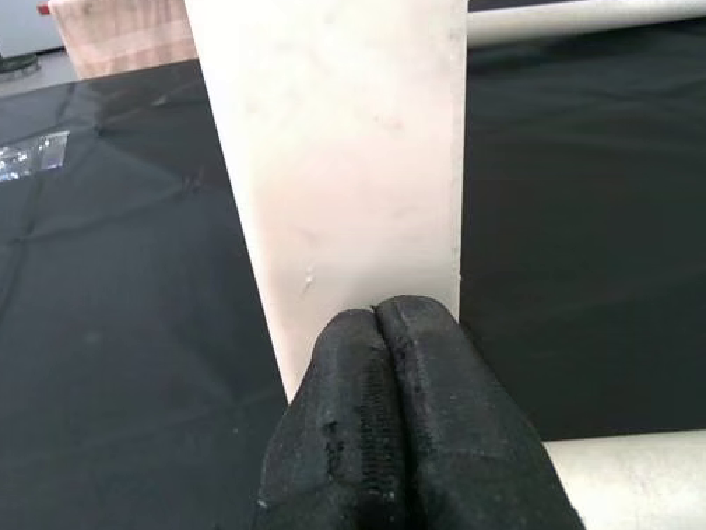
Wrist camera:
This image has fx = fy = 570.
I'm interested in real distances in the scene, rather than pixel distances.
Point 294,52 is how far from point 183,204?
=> 12.1 in
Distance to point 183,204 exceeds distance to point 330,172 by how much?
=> 11.1 in
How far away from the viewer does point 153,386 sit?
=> 9.9 in
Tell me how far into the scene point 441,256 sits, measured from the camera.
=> 4.0 in
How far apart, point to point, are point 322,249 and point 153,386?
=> 7.2 in
